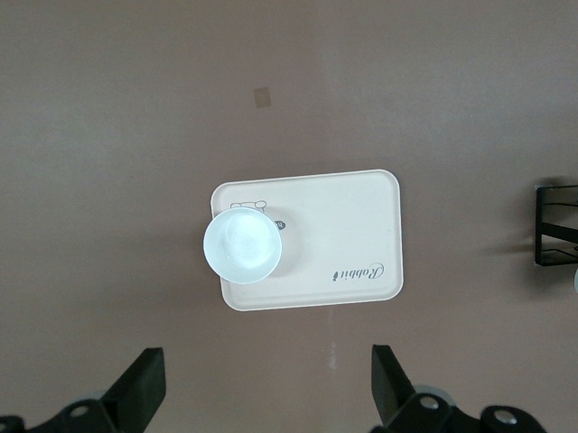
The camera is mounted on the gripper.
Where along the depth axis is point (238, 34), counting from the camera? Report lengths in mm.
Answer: ~538 mm
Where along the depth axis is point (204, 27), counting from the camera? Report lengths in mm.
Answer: ~538 mm
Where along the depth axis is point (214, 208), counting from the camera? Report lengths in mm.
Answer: ~580 mm
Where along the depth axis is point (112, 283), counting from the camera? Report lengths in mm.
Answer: ~606 mm
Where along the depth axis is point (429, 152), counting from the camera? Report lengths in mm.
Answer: ~559 mm
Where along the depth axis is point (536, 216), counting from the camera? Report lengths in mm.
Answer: ~569 mm
